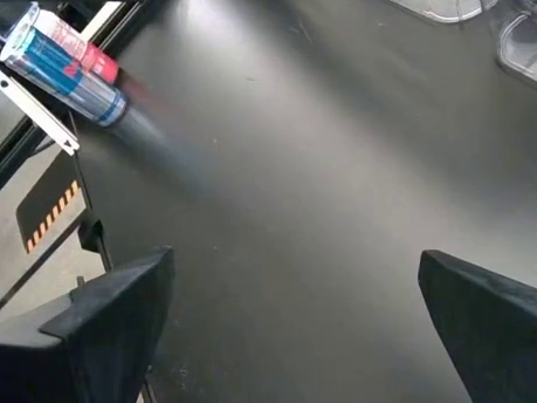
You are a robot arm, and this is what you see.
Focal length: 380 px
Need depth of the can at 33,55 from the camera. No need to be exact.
16 in

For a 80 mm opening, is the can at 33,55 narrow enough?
yes

